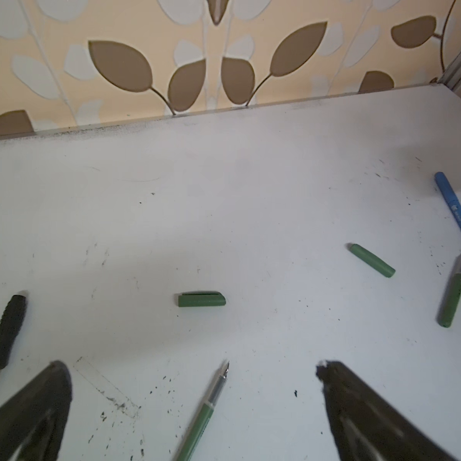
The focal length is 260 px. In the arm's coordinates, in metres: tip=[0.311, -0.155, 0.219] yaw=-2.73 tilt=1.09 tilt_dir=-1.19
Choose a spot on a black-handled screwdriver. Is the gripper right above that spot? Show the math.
Black-handled screwdriver: pixel (7, 331)
Going straight down, the gripper lands at: (186, 411)
Error right in the picture ≈ -0.198 m
Error up in the picture ≈ 0.071 m
Picture right, in the arm's axes = (cos(yaw), sin(yaw)) = (cos(-2.73), sin(-2.73)) = (-0.916, -0.400)
Picture up, in the arm's axes = (-sin(yaw), cos(yaw)) = (0.400, -0.916)
Move = error right × picture right + error up × picture up = -0.198 × (-0.916, -0.400) + 0.071 × (0.400, -0.916) = (0.210, 0.014) m
Goal = tip + move = (0.311, -0.155) + (0.210, 0.014) = (0.521, -0.141) m
Length of the move = √(0.210² + 0.014²) = 0.210 m
Lined up (within 0.02 m)? 0.210 ≥ 0.02, so no
